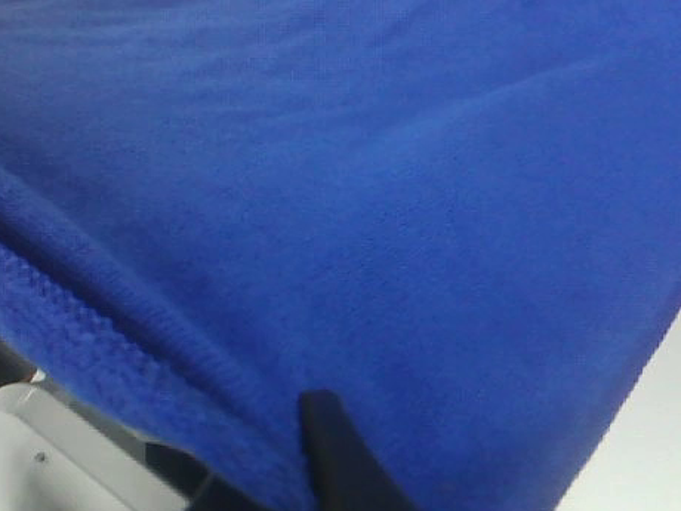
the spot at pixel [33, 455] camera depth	0.62 meters
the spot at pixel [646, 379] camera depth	0.37 meters
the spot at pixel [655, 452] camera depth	0.37 meters
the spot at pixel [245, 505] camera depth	0.08 meters
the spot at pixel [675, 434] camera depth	0.37 meters
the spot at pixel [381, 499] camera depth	0.09 meters
